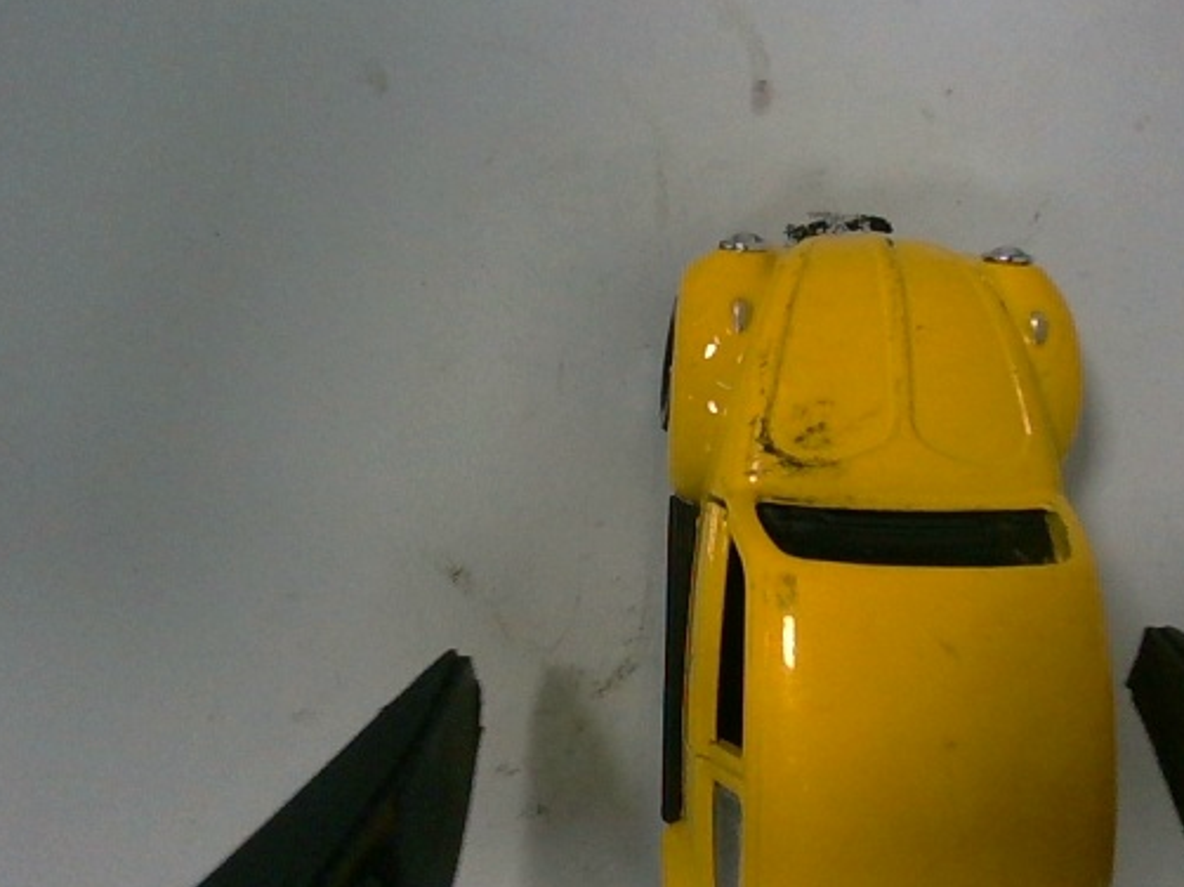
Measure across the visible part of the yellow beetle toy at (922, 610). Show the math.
Real size: about 4.8 cm
Edge pixels: (665, 609), (1104, 611)
Apparent size = sqrt((1104 - 665)^2 + (611 - 609)^2) = 439 px
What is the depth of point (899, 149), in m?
0.141
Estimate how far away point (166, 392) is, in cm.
12.5
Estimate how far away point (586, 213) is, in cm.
13.4
